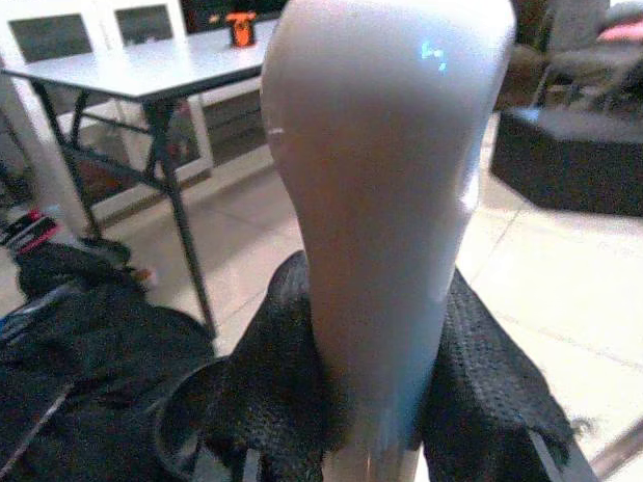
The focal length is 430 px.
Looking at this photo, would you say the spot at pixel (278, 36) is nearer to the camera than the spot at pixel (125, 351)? yes
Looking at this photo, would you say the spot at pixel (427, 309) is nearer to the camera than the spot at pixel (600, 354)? yes
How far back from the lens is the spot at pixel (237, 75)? 903 mm
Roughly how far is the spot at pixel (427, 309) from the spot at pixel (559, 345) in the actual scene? 1133 mm
